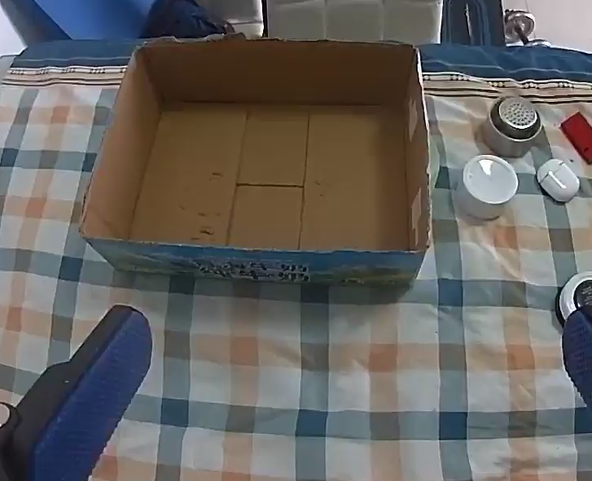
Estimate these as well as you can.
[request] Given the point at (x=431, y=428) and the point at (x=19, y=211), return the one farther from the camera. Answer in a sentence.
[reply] Measured from the camera, the farther of the point at (x=431, y=428) and the point at (x=19, y=211) is the point at (x=19, y=211).
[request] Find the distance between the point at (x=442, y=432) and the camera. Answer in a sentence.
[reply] The point at (x=442, y=432) lies at roughly 457 millimeters from the camera.
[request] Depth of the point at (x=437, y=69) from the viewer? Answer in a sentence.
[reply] In camera coordinates, the point at (x=437, y=69) has a depth of 632 millimeters.
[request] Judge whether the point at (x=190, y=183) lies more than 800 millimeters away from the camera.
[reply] no
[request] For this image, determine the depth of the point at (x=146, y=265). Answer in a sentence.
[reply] From where the picture was taken, the point at (x=146, y=265) is about 513 millimeters away.
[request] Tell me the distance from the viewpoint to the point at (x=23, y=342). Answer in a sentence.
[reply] The point at (x=23, y=342) lies at roughly 526 millimeters from the camera.
